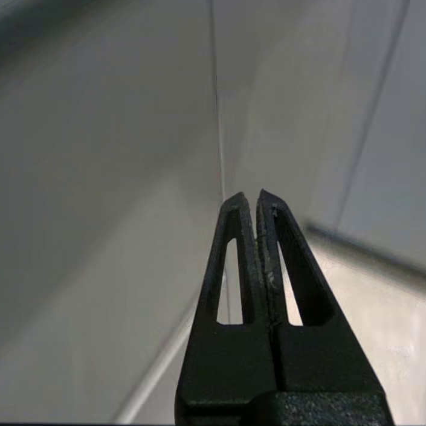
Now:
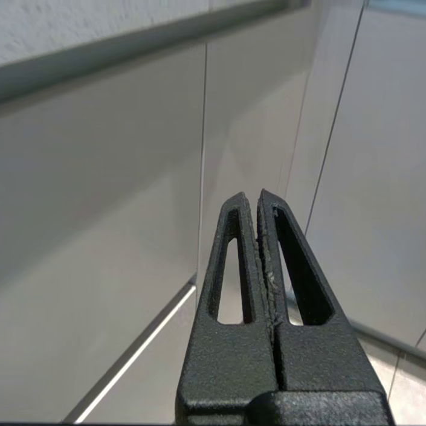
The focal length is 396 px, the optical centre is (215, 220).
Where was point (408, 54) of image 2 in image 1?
out of view
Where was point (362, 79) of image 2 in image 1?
out of view
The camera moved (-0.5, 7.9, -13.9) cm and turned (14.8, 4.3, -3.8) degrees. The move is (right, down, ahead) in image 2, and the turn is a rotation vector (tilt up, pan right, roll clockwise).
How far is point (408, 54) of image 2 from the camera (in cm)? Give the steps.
Same point in image 1: out of view, so can't triangulate
Estimated depth ~ 61.6 cm
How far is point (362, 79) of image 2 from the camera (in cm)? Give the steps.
Same point in image 1: out of view, so can't triangulate
Estimated depth ~ 67.1 cm
